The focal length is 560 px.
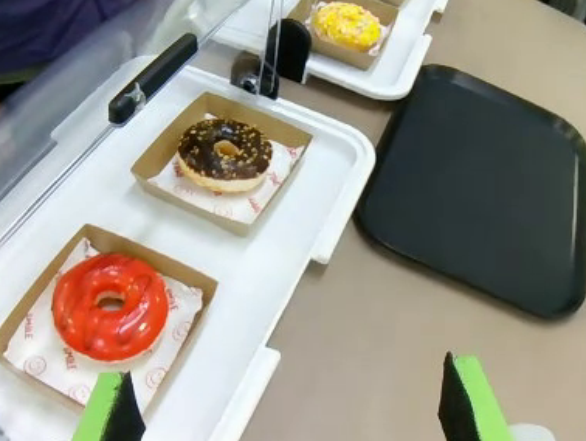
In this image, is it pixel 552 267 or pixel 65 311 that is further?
pixel 552 267

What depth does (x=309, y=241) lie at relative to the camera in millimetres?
528

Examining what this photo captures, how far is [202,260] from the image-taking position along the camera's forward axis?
0.496 m

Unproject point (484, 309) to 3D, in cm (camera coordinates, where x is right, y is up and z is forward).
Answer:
(18.4, -8.5, 51.5)

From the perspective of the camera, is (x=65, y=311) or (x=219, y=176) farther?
(x=219, y=176)

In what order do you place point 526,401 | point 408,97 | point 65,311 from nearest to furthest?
point 65,311
point 526,401
point 408,97

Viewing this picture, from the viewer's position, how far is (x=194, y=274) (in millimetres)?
453

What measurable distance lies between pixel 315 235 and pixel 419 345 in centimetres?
14.2

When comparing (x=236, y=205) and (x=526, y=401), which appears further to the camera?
(x=236, y=205)

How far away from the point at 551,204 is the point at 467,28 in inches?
14.66

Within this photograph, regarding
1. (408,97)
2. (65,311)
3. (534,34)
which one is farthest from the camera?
(534,34)

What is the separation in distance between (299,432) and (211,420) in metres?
0.069

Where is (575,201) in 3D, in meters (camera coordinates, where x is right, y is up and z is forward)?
(0.351, 0.022, 0.637)

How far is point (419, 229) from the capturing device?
56.8 cm

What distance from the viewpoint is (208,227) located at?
0.520 meters

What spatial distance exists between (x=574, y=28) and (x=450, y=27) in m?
0.309

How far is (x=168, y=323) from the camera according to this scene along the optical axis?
1.417ft

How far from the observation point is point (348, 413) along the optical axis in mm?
431

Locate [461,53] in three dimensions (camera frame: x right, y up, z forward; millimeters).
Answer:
(258, 250, 803)

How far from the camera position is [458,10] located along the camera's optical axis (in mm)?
896

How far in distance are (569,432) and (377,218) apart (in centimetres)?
28.4

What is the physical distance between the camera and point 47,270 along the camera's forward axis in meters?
0.436

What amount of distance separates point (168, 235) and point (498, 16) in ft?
2.400
